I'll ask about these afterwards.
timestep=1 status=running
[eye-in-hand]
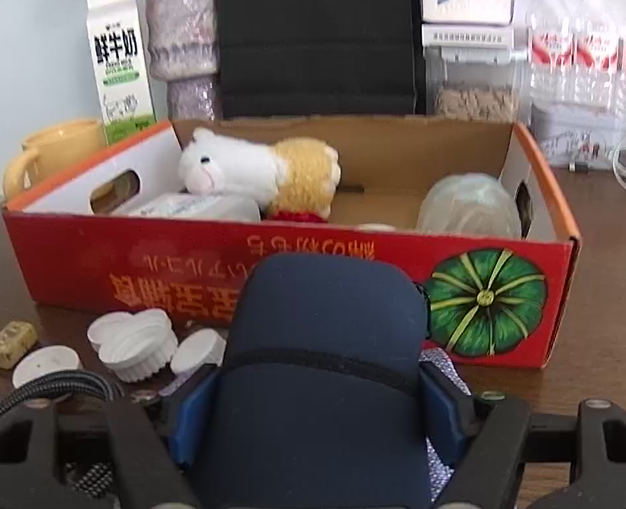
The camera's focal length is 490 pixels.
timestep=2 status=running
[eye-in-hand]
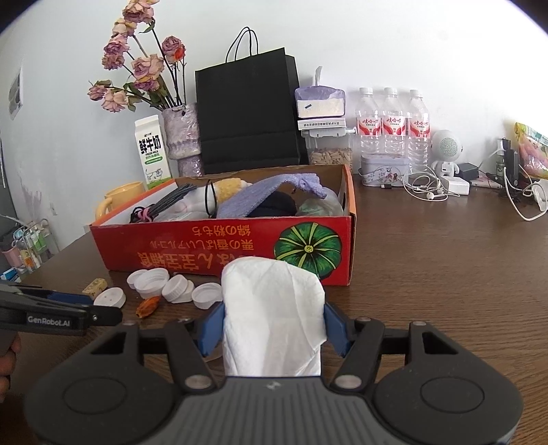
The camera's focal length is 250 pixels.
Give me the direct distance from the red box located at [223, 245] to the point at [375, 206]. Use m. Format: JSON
{"result_m": 0.289}

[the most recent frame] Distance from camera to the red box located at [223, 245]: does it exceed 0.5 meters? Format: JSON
{"result": false}

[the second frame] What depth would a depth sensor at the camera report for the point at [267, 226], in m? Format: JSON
{"result_m": 0.216}

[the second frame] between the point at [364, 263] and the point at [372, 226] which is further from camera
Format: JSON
{"result": "point at [372, 226]"}

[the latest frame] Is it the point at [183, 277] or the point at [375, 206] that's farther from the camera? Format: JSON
{"result": "point at [375, 206]"}

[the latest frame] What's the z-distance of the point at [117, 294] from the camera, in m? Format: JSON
{"result_m": 0.241}

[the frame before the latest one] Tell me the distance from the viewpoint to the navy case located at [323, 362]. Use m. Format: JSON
{"result_m": 0.120}

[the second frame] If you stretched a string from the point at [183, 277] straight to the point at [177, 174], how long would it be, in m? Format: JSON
{"result_m": 0.584}

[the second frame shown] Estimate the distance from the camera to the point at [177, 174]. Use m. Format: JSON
{"result_m": 0.726}

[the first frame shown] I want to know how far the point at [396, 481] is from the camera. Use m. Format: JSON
{"result_m": 0.103}

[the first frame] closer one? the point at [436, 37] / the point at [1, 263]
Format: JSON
{"result": "point at [1, 263]"}

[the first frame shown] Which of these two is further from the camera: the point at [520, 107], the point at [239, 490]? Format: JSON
{"result": "point at [520, 107]"}

